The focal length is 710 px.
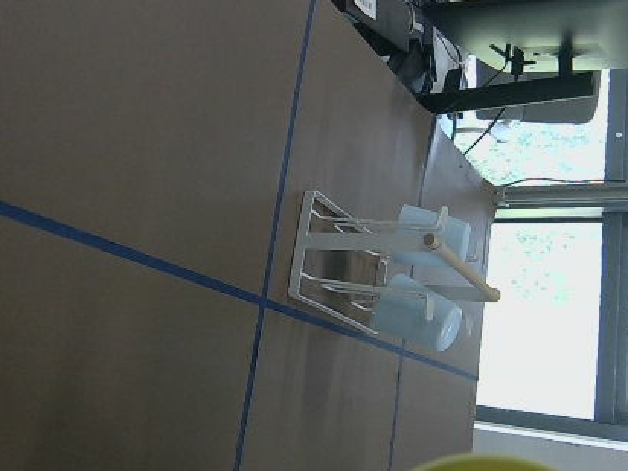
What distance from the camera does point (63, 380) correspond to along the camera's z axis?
0.54 metres

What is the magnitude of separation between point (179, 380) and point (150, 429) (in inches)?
2.09

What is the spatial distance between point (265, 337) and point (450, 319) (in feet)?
0.70

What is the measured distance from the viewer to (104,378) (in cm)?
57.6

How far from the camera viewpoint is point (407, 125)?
1.12 m

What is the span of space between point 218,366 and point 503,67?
90.2 centimetres

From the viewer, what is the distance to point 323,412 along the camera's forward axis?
895 mm

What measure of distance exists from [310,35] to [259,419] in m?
0.46

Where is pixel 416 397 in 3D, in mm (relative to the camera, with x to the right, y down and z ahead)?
(167, 264, 1162)

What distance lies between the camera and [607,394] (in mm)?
2629

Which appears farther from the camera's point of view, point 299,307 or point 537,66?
point 537,66

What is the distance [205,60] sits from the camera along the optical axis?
688mm

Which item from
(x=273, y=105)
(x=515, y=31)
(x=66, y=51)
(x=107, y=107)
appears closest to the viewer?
(x=66, y=51)

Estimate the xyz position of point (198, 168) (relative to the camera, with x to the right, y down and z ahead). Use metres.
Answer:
(-0.111, -0.065, 0.681)

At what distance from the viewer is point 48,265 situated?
0.53 m

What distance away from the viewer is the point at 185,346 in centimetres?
66.4

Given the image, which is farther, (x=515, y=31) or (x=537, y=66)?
(x=537, y=66)

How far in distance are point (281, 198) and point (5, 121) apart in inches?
14.36

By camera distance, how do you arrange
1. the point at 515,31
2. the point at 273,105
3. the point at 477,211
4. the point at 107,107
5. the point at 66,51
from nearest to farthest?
the point at 66,51 → the point at 107,107 → the point at 273,105 → the point at 515,31 → the point at 477,211

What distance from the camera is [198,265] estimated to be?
2.237 ft

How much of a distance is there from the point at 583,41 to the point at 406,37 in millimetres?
286

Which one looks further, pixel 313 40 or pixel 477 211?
pixel 477 211

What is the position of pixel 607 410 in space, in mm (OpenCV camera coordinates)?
(1066, 638, 2618)
